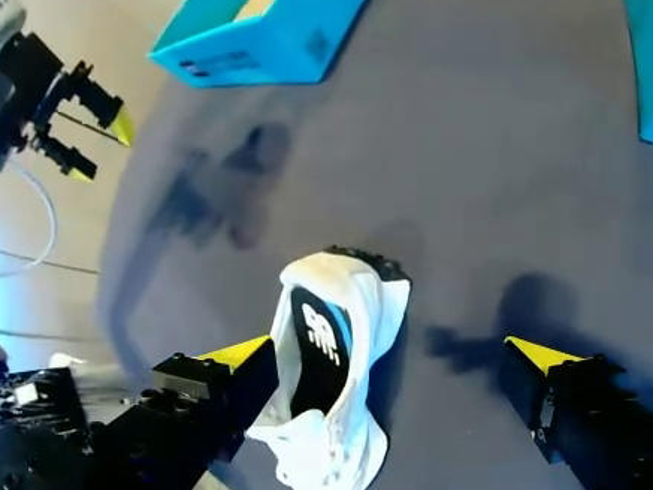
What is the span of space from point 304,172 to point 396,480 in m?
0.378

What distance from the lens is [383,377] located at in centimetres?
29.6

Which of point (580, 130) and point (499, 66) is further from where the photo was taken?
point (499, 66)

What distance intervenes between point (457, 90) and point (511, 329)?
0.261 meters

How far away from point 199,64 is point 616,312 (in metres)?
0.666

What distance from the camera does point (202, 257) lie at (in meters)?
0.457

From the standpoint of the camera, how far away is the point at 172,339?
47.7 centimetres

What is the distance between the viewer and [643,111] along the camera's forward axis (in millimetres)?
173

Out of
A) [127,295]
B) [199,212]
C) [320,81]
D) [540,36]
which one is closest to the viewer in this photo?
[540,36]

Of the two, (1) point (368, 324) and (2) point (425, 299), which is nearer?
(1) point (368, 324)

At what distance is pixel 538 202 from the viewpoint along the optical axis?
0.243 metres

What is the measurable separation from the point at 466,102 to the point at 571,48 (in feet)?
0.530

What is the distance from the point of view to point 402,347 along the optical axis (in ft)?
0.953

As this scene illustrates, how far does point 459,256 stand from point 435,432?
18.1 cm

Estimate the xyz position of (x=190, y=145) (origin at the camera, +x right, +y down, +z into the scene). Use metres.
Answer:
(-0.264, -0.179, 0.535)

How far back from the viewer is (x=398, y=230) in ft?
1.018

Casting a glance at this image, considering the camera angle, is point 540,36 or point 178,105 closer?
point 540,36

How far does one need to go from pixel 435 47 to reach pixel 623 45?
0.840 feet

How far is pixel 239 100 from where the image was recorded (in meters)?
0.483

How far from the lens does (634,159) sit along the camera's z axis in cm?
19.0

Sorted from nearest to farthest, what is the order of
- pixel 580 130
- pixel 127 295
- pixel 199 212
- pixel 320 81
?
pixel 580 130
pixel 320 81
pixel 199 212
pixel 127 295

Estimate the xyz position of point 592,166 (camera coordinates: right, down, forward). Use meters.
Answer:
(0.253, -0.075, 0.216)

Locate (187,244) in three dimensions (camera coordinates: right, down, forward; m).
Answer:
(-0.231, 0.001, 0.484)
